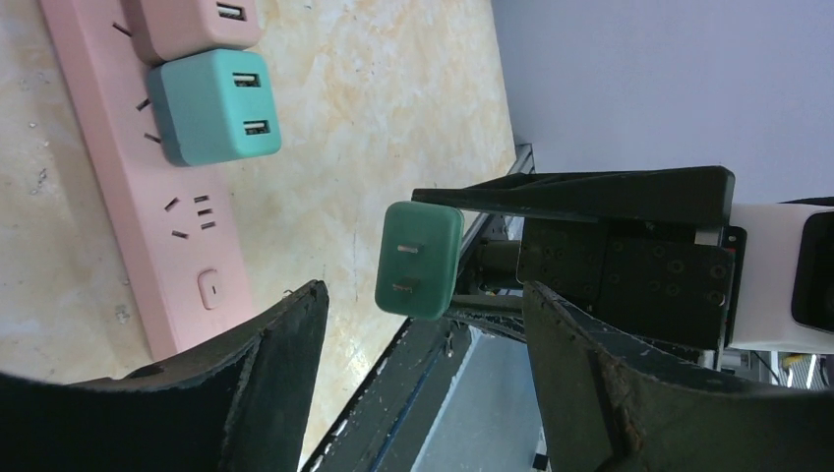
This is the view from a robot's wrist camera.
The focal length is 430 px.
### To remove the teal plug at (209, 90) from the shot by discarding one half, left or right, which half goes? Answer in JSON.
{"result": "left"}

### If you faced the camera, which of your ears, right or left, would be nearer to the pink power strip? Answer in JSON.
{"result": "right"}

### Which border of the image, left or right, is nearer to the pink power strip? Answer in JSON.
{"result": "left"}

